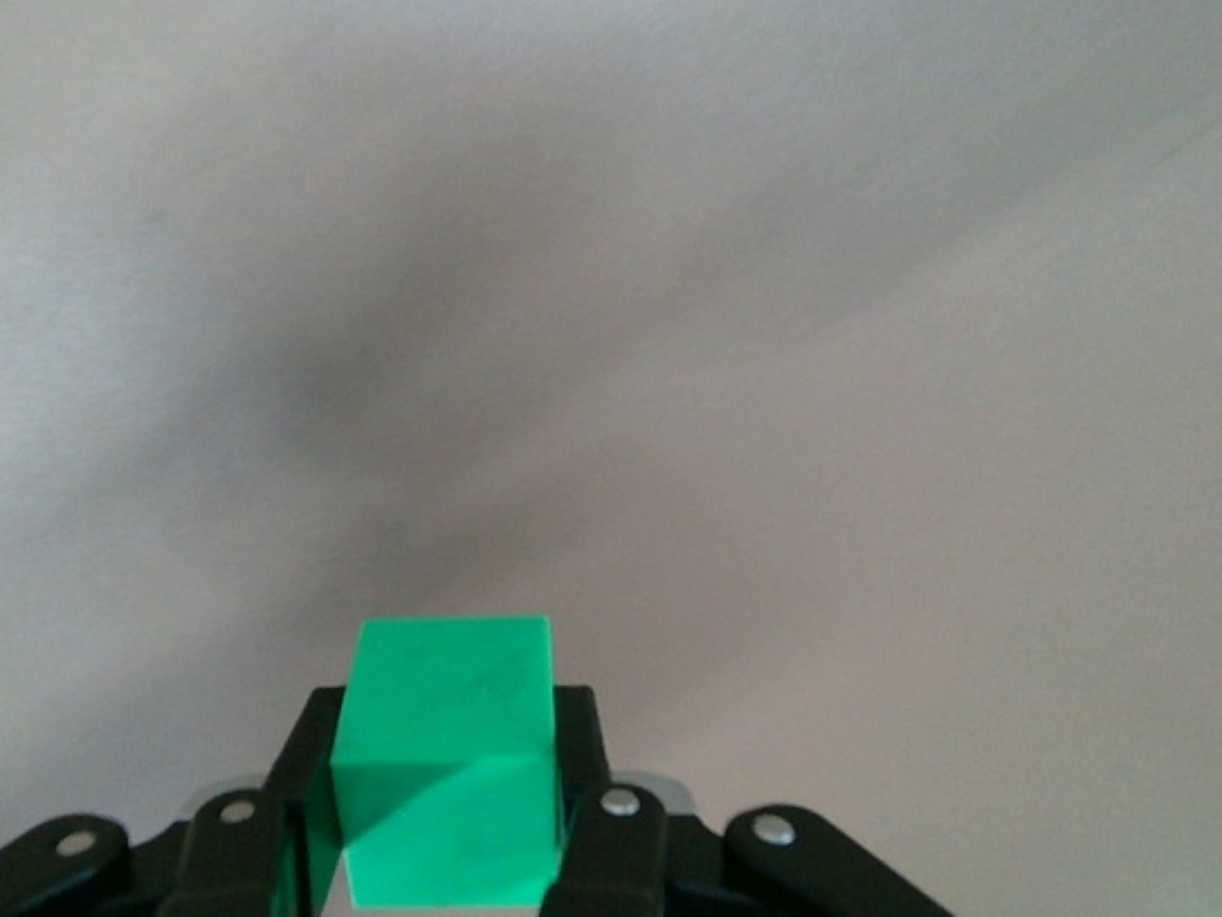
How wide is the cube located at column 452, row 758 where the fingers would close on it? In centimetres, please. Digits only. 3.4
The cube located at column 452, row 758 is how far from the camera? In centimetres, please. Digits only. 13.1
